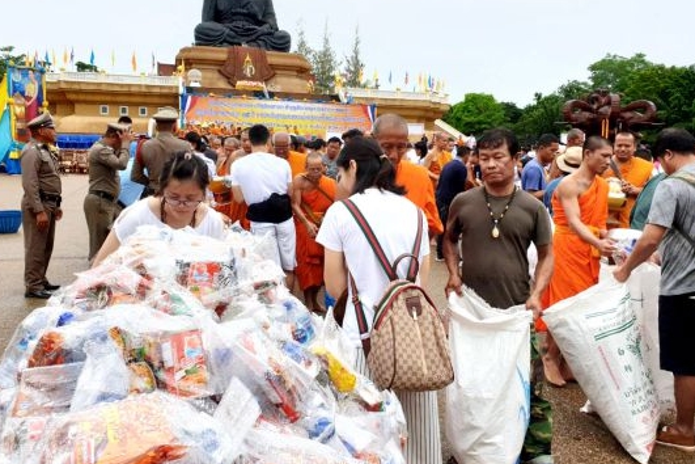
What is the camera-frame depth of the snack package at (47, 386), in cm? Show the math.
Edge pixels: (12, 414), (83, 362)
Actual span across the line of sight ≈ 24.6 cm
Span in the image = sqrt((83 - 12)^2 + (414 - 362)^2) = 88 px
Focal length ≈ 610 px
Depth = focal length * actual span / span in the image = 610 * 24.6 / 88 = 170.5 cm
